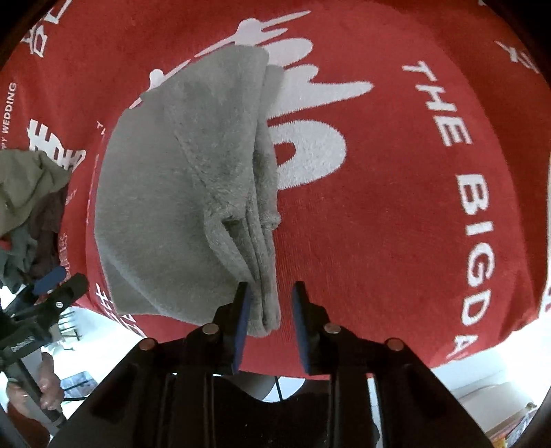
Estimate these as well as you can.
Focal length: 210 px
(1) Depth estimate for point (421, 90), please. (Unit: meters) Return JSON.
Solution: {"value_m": 0.122}
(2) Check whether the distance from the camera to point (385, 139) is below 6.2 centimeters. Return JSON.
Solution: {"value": false}
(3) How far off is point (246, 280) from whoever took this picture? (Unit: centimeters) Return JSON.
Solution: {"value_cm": 13.5}
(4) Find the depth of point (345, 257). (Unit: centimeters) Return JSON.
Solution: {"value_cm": 14.9}
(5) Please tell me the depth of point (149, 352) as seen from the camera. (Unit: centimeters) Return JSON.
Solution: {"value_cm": 6.3}
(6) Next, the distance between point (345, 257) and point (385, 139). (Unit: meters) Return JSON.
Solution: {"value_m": 0.098}
